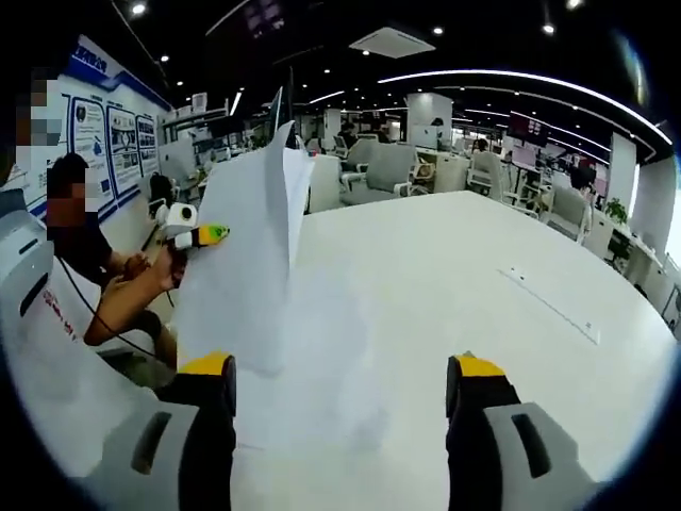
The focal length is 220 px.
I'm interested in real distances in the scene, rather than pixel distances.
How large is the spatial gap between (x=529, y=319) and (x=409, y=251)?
0.278 m

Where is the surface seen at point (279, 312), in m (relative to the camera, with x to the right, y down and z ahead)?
(-0.073, 0.064, 0.252)

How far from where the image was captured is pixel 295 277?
37.8 centimetres

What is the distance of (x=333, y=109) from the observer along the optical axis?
4.873 metres

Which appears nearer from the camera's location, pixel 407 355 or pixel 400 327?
pixel 407 355

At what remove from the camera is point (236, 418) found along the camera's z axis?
16.6 cm

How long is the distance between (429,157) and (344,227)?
11.485 ft

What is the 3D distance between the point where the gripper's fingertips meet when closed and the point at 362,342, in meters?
0.143

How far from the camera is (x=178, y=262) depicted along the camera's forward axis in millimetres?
323

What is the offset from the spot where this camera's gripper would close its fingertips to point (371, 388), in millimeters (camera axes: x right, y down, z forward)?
(21, 82, 79)

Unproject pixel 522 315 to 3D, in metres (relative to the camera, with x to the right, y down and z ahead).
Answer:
(0.299, 0.094, 0.269)

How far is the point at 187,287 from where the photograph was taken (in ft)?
0.965

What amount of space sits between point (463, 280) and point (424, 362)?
19.6 cm

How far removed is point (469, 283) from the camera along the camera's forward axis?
35.1cm

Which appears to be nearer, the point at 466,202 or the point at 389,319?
the point at 389,319

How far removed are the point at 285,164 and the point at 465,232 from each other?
1.574 ft

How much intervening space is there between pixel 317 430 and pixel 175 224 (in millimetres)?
370

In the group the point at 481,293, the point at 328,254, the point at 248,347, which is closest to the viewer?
the point at 248,347

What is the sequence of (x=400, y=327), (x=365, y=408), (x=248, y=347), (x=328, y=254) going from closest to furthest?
(x=365, y=408) < (x=248, y=347) < (x=400, y=327) < (x=328, y=254)

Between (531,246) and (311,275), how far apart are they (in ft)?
1.996

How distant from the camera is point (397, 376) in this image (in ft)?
0.713

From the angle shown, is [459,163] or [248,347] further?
[459,163]

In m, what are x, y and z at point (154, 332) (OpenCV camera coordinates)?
(-0.578, 0.231, 0.485)

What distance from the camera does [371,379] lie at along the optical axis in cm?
21.6

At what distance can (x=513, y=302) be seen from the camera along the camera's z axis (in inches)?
11.74

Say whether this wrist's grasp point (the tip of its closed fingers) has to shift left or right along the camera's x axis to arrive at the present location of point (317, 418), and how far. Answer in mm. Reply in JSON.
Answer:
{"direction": "left", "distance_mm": 34}

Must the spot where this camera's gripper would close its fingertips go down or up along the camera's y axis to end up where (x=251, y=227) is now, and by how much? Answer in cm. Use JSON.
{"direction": "up", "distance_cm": 9.7}
